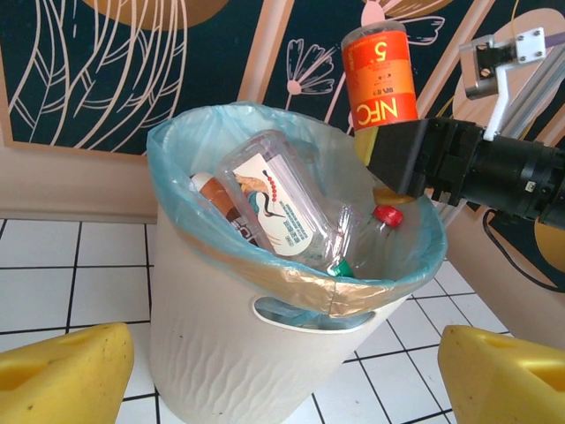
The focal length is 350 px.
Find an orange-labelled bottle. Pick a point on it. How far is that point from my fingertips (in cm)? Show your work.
Where the fingertips would meet: at (286, 341), depth ≈ 9.4 cm
Orange-labelled bottle: at (380, 75), depth ≈ 29.5 cm
Ahead = object depth - fingertip depth = 29.5 - 9.4 = 20.1 cm
Right of the fingertips ≈ 8.3 cm
Down from the fingertips ≈ -15.2 cm
Straight-line distance = √(ahead² + right² + down²) = √(20.1² + 8.3² + (-15.2)²) = 26.5 cm
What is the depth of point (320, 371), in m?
0.308
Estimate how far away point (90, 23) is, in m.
0.437
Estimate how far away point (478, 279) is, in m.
0.844
